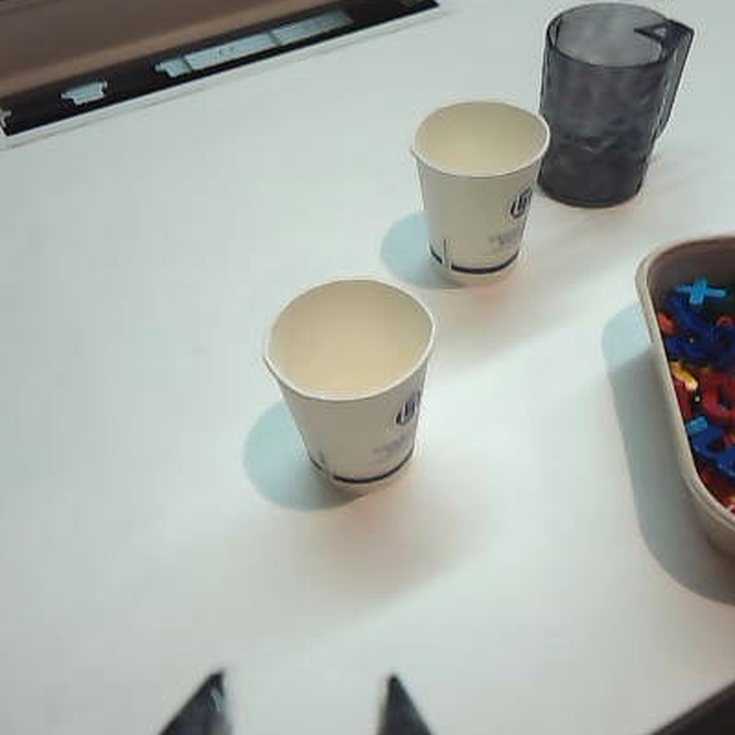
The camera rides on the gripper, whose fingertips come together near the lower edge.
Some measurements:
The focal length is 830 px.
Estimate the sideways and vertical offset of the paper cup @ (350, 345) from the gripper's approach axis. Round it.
Left by 1 centimetre, down by 11 centimetres.

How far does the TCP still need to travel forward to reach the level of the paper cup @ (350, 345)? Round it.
30 centimetres.

